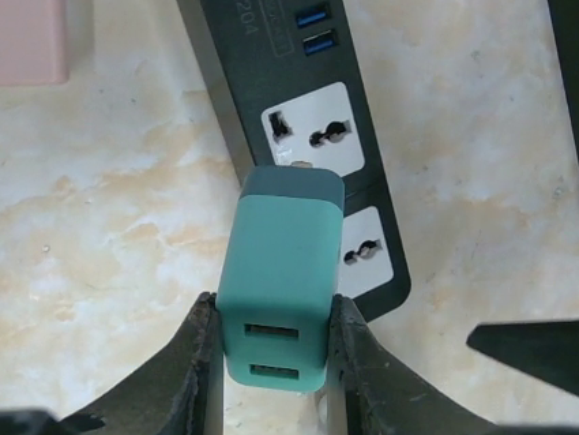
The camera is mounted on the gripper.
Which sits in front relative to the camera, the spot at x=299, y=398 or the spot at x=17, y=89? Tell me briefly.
The spot at x=17, y=89, by the look of it.
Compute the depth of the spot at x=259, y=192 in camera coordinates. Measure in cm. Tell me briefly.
14.7 centimeters from the camera.
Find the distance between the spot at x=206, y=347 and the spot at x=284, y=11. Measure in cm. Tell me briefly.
Close to 13.1 centimeters.
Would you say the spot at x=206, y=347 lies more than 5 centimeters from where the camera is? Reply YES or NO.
YES
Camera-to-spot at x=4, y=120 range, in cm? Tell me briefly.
Roughly 20.4 centimeters from the viewpoint.
